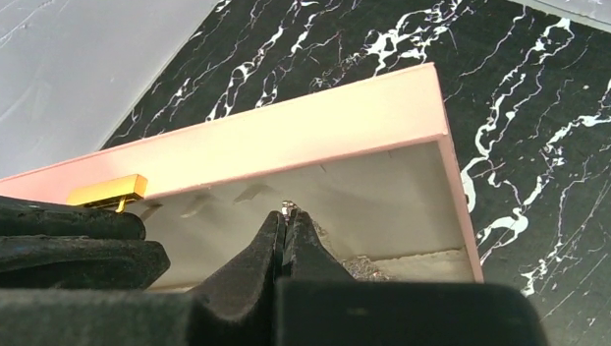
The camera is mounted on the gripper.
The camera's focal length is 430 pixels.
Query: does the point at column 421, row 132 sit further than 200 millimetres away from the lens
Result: no
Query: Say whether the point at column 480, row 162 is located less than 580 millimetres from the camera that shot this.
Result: yes
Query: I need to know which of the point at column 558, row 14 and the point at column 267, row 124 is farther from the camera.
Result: point at column 558, row 14
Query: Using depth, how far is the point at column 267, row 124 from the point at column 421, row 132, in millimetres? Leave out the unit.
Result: 49
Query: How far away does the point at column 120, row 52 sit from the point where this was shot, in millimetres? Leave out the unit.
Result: 554
